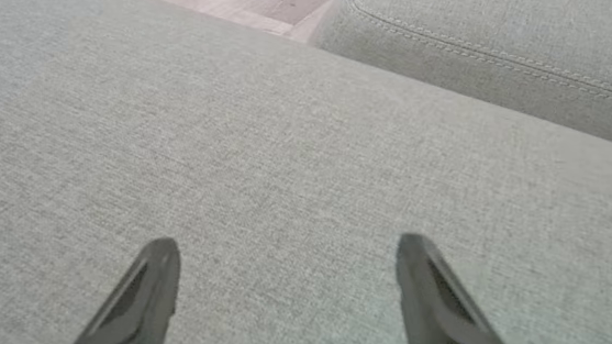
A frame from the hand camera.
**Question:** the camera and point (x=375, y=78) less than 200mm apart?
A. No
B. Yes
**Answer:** A

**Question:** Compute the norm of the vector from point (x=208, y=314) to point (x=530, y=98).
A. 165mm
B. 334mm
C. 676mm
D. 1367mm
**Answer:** B

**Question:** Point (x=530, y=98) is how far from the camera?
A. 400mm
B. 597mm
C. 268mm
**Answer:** A

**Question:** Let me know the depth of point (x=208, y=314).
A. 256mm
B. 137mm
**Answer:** B

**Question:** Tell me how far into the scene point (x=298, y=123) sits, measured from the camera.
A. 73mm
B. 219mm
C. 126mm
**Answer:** B

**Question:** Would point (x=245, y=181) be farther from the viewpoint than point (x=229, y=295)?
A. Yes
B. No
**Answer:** A

